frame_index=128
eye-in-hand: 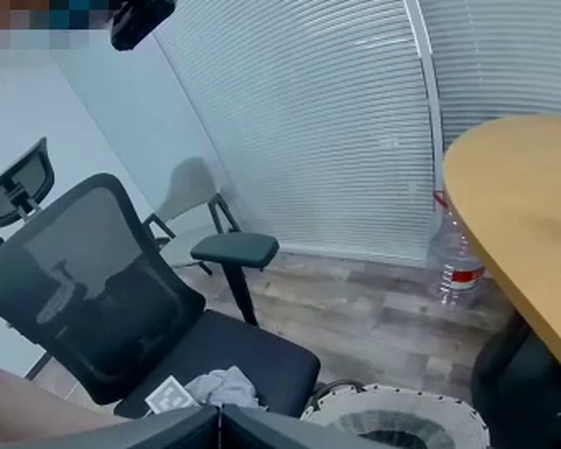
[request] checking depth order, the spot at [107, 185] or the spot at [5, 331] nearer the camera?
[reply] the spot at [107, 185]
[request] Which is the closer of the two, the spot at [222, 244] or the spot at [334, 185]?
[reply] the spot at [222, 244]
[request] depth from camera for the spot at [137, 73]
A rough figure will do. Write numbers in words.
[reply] one thousand three hundred twenty-eight millimetres
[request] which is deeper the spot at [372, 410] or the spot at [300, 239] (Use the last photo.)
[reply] the spot at [300, 239]
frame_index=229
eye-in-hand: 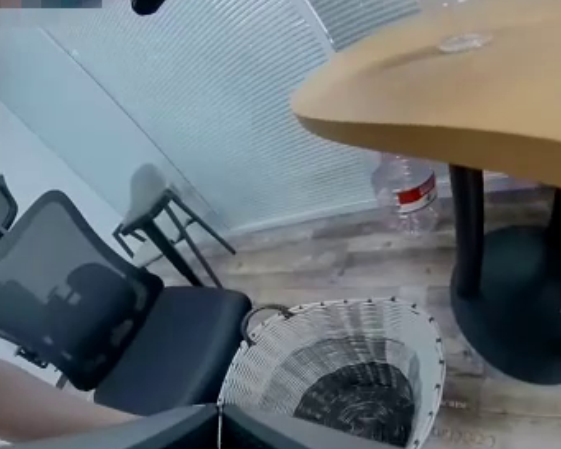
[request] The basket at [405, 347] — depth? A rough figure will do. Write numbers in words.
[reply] four hundred eighty-one millimetres
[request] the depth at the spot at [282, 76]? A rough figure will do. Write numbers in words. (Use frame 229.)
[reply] one thousand thirty-eight millimetres
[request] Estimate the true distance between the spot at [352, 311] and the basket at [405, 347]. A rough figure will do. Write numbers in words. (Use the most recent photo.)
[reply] one hundred fifty-one millimetres
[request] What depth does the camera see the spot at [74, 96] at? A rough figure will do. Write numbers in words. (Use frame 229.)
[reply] one thousand three hundred three millimetres
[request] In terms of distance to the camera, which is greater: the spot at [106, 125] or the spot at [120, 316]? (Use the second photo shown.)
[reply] the spot at [106, 125]
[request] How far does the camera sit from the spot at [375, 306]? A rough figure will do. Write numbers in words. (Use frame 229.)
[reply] four hundred fifty-eight millimetres
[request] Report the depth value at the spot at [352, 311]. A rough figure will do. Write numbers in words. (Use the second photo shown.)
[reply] four hundred eighty-four millimetres
